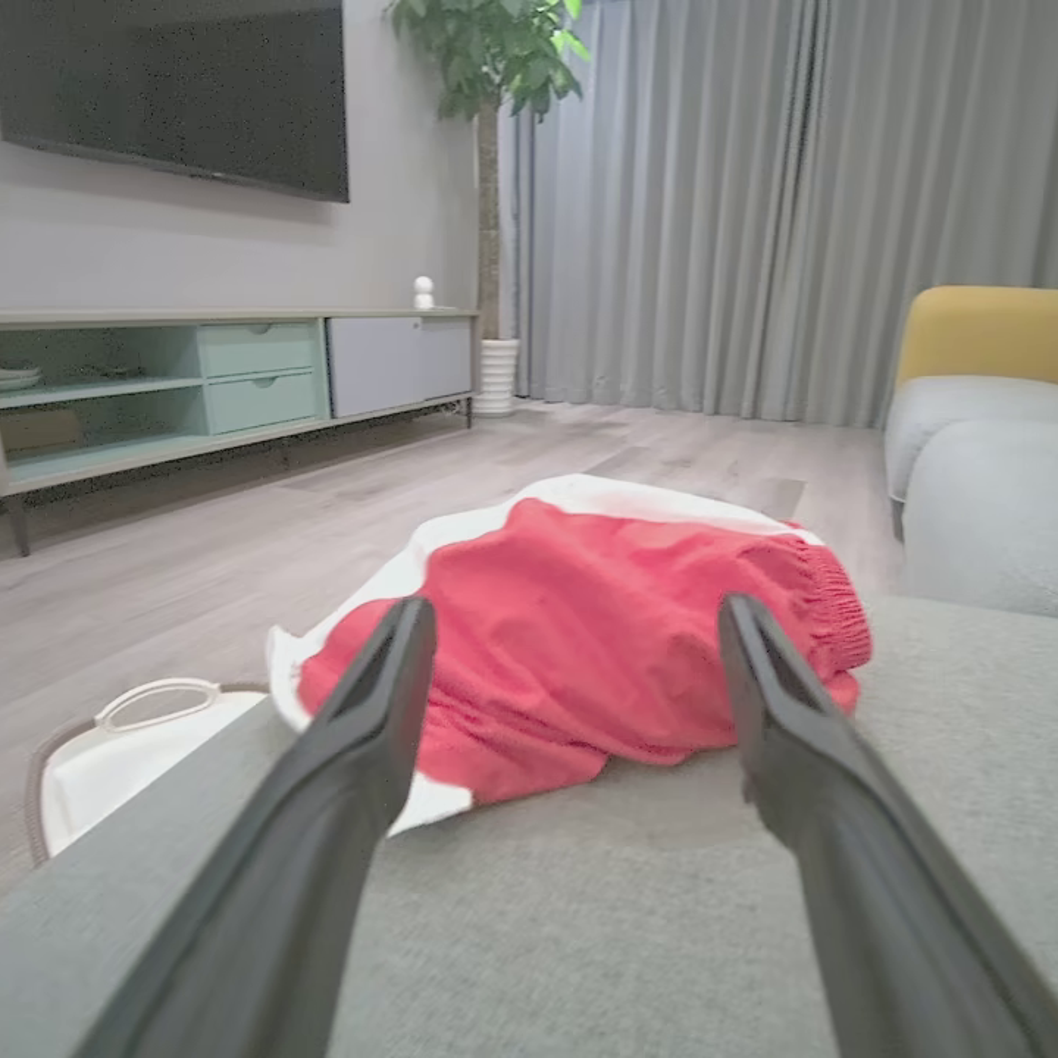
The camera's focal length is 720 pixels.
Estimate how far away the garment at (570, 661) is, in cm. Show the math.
Actual span: about 13.0 cm
Opposite edges: (529, 489), (597, 773)
Span in the image = sqrt((597 - 529)^2 + (773 - 489)^2) = 292 px
Distance = focal length * actual span / span in the image = 720 * 13.0 / 292 = 32.1 cm
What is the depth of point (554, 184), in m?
3.820
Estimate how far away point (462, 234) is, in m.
3.465
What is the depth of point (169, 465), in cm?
222.9
